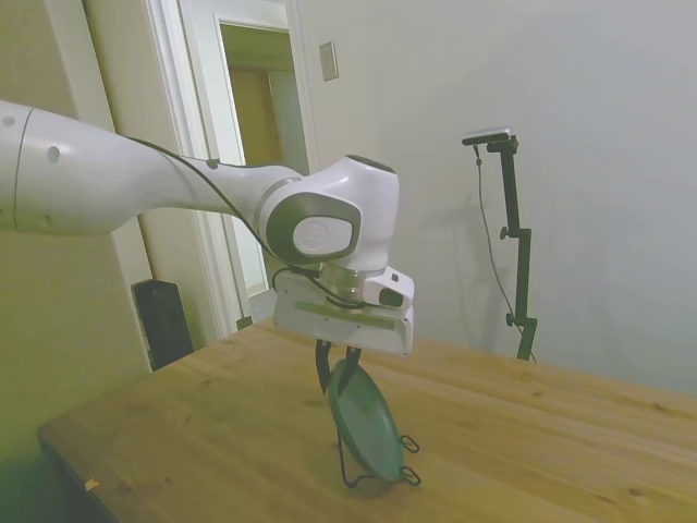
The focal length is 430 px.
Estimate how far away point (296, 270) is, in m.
0.592
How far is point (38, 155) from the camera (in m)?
0.343
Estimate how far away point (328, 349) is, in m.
0.618
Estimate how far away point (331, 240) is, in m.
0.484
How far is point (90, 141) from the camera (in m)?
0.370
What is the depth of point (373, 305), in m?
0.563
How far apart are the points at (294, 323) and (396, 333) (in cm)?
14.4
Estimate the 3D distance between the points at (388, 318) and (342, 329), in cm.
6.6
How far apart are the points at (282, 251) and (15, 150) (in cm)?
24.6
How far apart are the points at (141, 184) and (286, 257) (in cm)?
16.4
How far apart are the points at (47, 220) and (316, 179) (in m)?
0.260
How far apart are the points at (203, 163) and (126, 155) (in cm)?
12.7
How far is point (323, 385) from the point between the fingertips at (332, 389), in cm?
2.1
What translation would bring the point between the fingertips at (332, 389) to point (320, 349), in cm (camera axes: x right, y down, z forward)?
-1.6, -6.8, -3.3
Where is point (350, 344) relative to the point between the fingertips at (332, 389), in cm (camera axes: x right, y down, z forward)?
2.6, -7.6, -4.4
